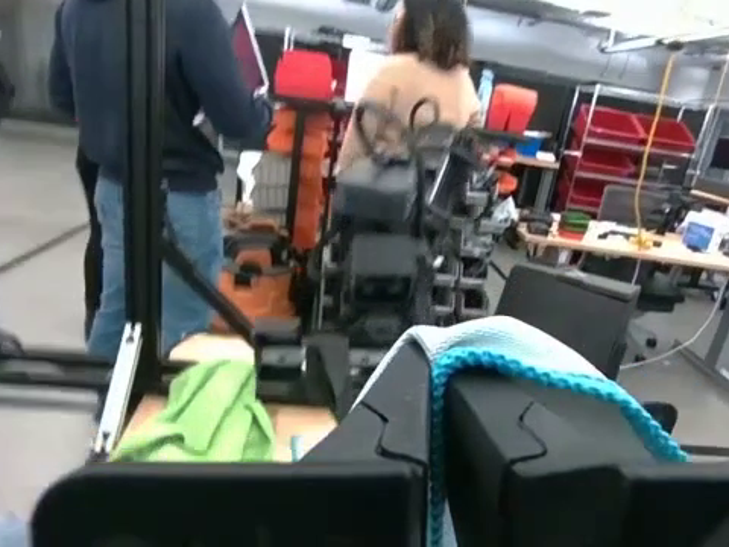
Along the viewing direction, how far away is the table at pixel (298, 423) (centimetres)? Its depth is about 66.3 centimetres.
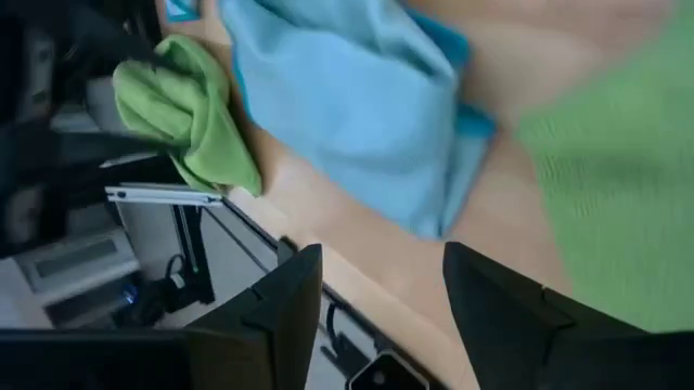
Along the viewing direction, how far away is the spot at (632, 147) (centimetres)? Its depth is about 12.4 centimetres.
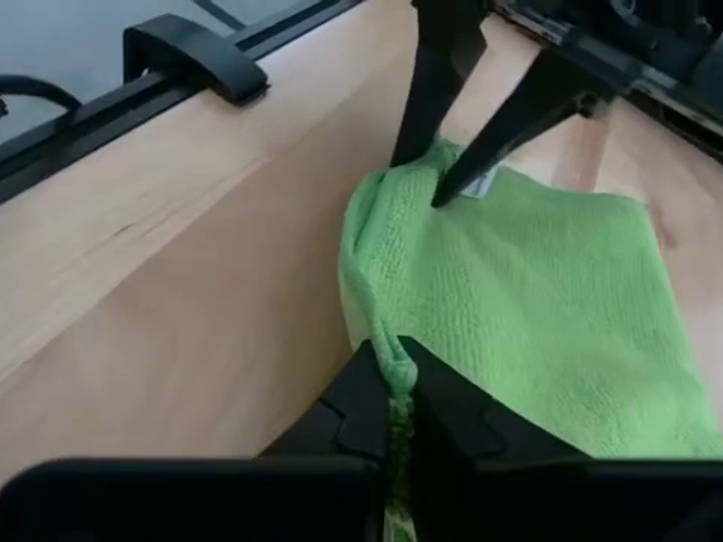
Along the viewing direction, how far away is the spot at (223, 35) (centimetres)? Its depth is about 23.8 centimetres.
